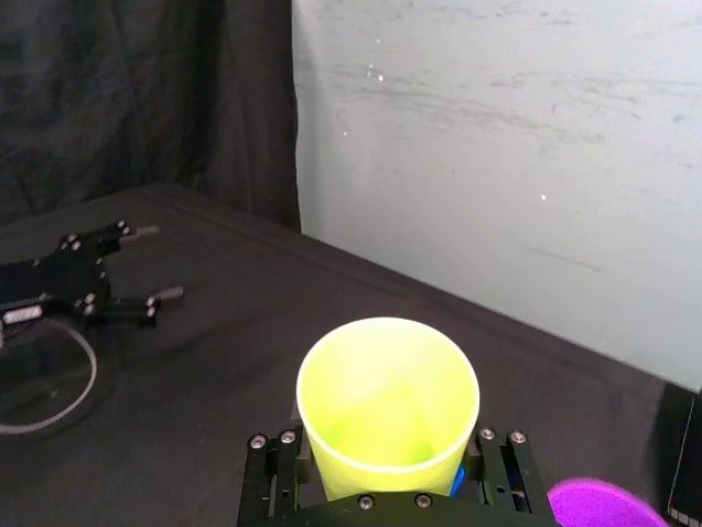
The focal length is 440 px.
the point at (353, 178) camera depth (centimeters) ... 90.3
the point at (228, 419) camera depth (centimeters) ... 35.9
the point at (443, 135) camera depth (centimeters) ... 72.8
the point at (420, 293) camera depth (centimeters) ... 51.2
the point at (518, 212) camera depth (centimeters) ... 69.4
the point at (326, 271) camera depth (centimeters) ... 55.9
